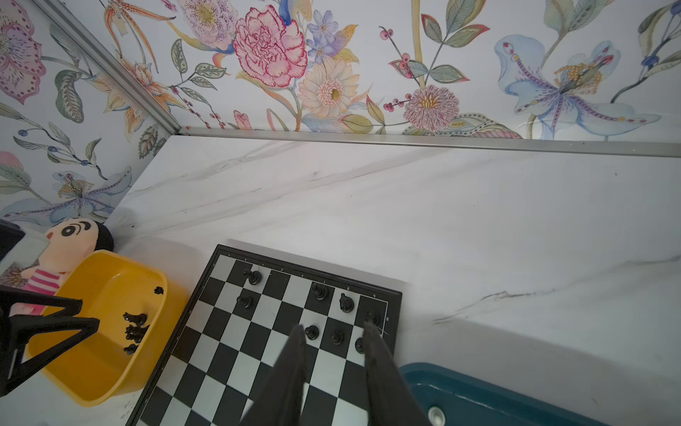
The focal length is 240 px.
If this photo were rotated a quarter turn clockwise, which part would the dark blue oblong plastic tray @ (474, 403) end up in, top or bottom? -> bottom
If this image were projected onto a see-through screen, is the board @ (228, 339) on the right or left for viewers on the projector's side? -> left
